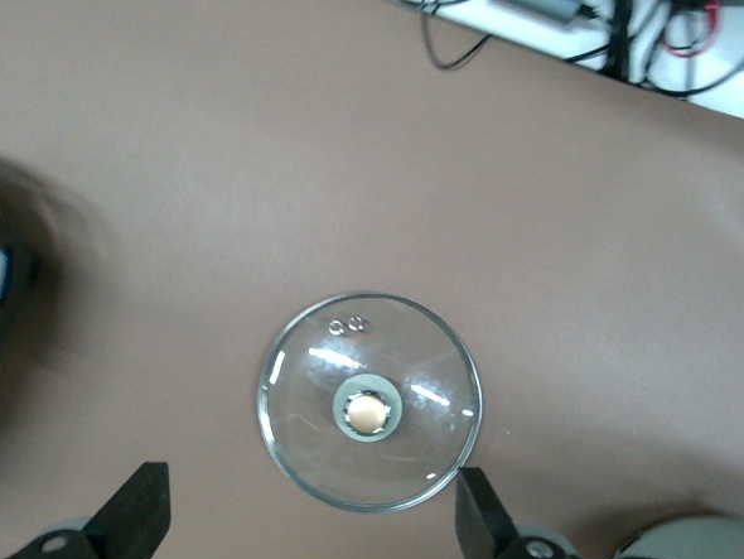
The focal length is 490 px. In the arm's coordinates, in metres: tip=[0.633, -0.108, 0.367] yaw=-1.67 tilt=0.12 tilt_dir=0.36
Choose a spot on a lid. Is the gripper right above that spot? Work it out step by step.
Lid: at (370, 388)
Spot straight below the gripper: (354, 371)
Gap right in the image: about 0.016 m
Gap up in the image: about -0.012 m
Image right, in the arm's axes = (cos(yaw), sin(yaw)) = (cos(-1.67), sin(-1.67)) = (-0.099, -0.995)
Image up, in the arm's axes = (-sin(yaw), cos(yaw)) = (0.995, -0.099)
Move = gap right * image right + gap up * image up = 0.016 * (-0.099, -0.995) + (-0.012) * (0.995, -0.099) = (-0.014, -0.015) m
Goal = tip + move = (0.633, -0.108) + (-0.014, -0.015) = (0.619, -0.123) m
Distance to move = sqrt((-0.014)^2 + (-0.015)^2) = 0.021 m
Lined up (within 0.02 m)? 0.021 >= 0.02, so no
